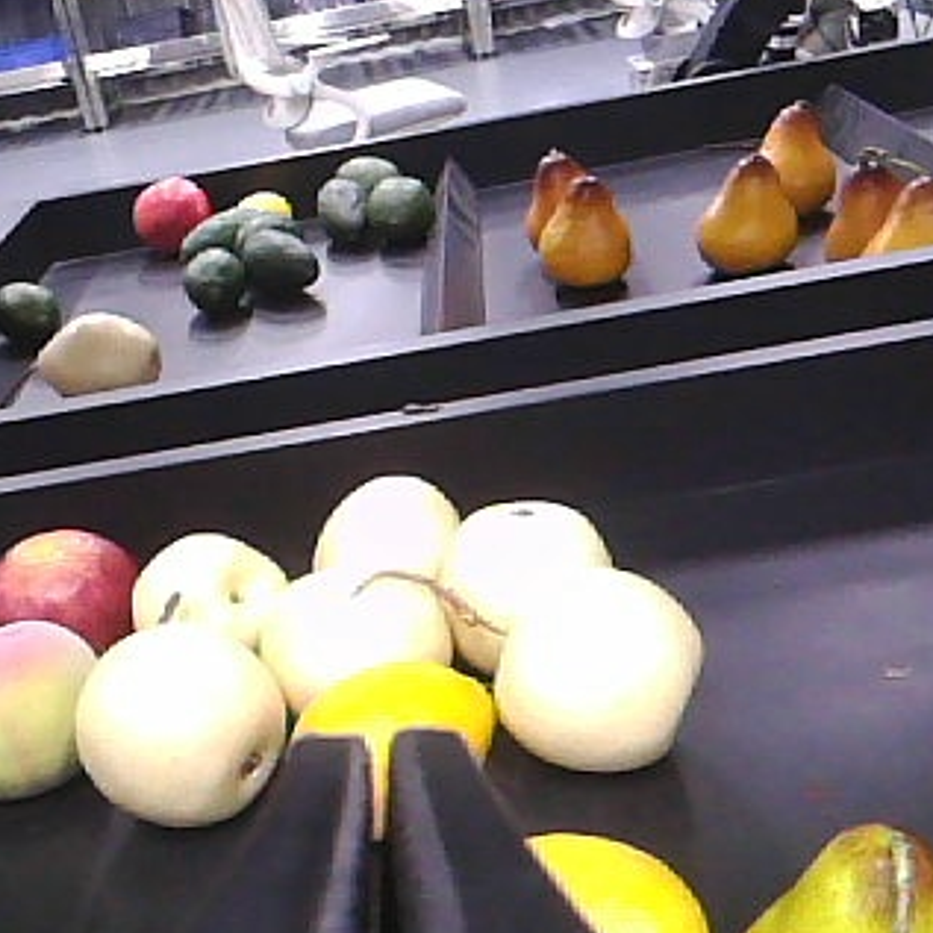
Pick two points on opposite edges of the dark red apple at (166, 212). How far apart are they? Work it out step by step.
Actual size ~ 8.0 cm
Endpoints: (141, 238), (195, 184)
Size in the image = sqrt((195 - 141)**2 + (238 - 184)**2) = 76 px
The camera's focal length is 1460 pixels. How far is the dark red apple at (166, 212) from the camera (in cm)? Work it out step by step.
Depth = focal length * actual size / size in the image = 1460 * 8.0 / 76 = 153.7 cm
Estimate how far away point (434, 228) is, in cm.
138.1
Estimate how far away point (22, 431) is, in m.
0.912
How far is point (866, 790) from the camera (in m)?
0.551
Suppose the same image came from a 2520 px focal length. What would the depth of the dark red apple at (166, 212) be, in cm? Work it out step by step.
Depth = focal length * actual size / size in the image = 2520 * 8.0 / 76 = 265.3 cm
